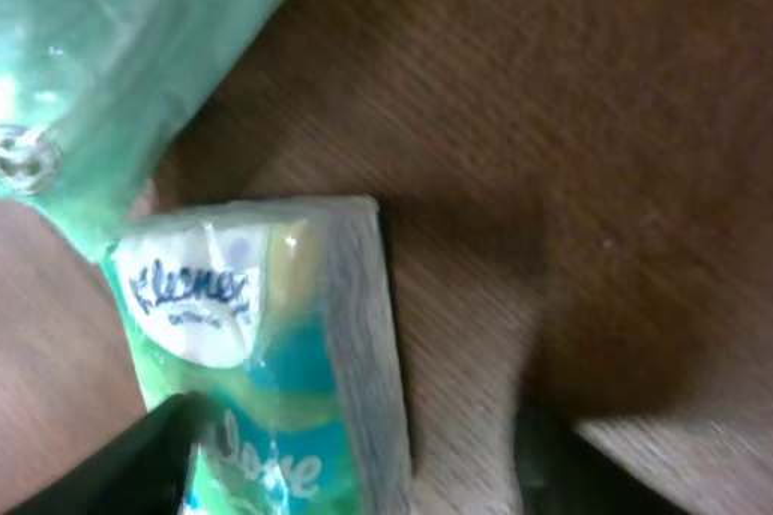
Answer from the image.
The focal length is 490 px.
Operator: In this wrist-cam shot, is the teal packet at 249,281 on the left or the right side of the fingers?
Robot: left
